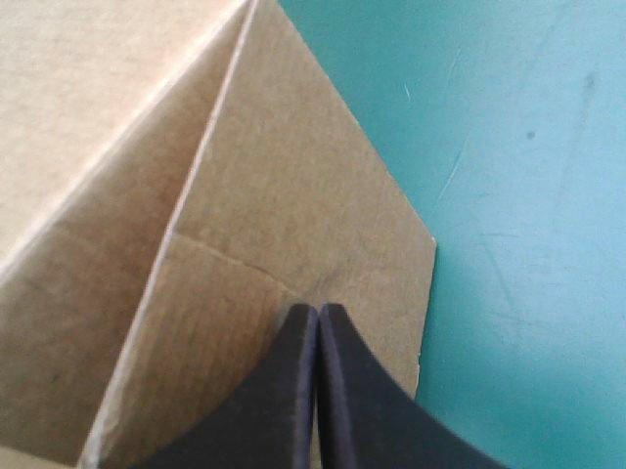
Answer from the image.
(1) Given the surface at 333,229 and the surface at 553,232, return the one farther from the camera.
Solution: The surface at 553,232.
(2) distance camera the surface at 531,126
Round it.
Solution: 25 centimeters.
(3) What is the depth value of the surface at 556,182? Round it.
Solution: 24 centimeters.
